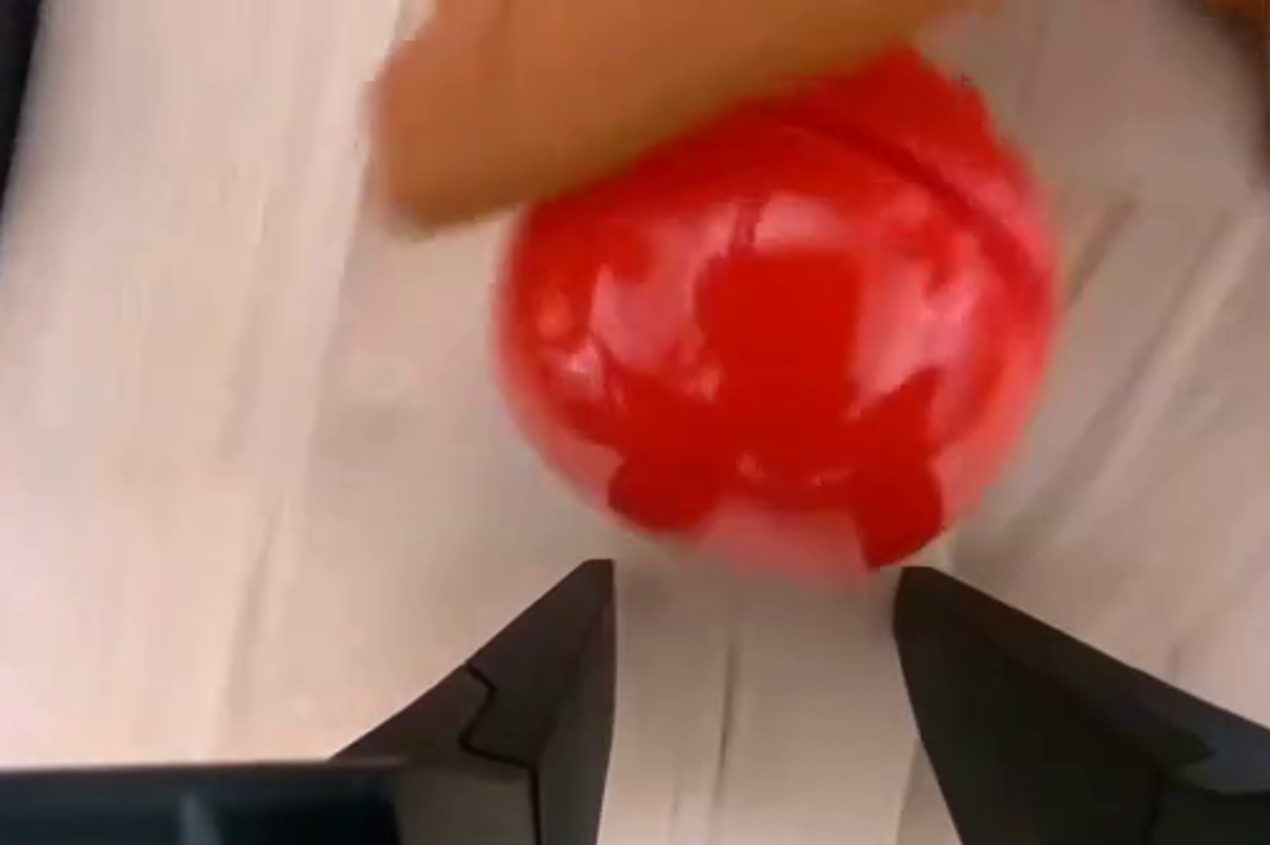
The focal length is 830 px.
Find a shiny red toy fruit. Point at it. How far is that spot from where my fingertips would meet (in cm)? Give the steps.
Where the fingertips would meet: pixel (750, 601), depth ≈ 10.9 cm
Shiny red toy fruit: pixel (782, 320), depth ≈ 7.1 cm
Ahead = object depth - fingertip depth = 7.1 - 10.9 = -3.8 cm
Right of the fingertips ≈ -0.1 cm
Down from the fingertips ≈ -3.1 cm
Distance = √(ahead² + right² + down²) = √((-3.8)² + (-0.1)² + (-3.1)²) = 4.9 cm
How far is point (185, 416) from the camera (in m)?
0.119
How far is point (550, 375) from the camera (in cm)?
7.8
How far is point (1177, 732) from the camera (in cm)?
6.4
